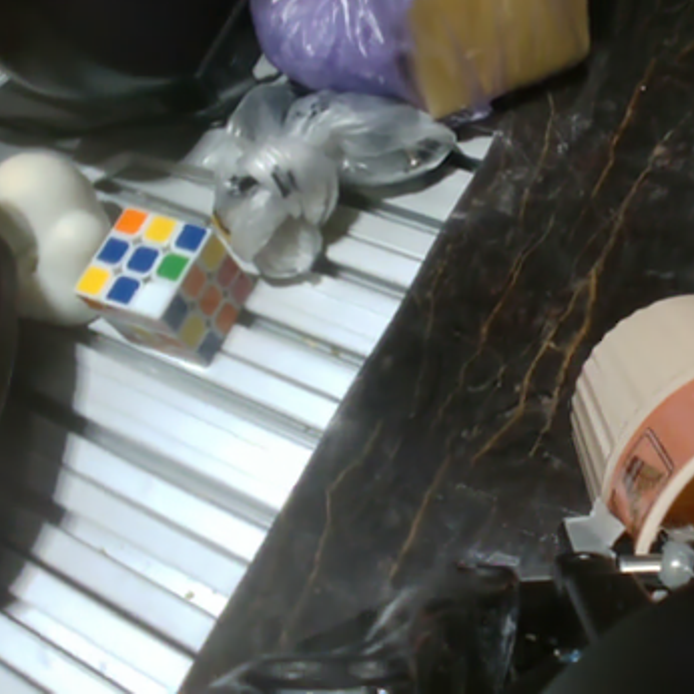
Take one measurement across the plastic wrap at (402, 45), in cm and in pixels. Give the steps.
Physical size ~ 18.2 cm
Opposite edges: (261, 45), (588, 45)
Size in pixels = 588 - 261 = 327 px
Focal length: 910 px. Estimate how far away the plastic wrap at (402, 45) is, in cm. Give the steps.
Distance from the camera = focal length * physical size / size in pixels = 910 * 18.2 / 327 = 50.6 cm
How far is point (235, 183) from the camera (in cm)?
46.4
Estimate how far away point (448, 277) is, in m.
0.482
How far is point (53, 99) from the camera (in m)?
0.529
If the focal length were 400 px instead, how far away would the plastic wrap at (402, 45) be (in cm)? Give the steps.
Distance from the camera = focal length * physical size / size in pixels = 400 * 18.2 / 327 = 22.3 cm
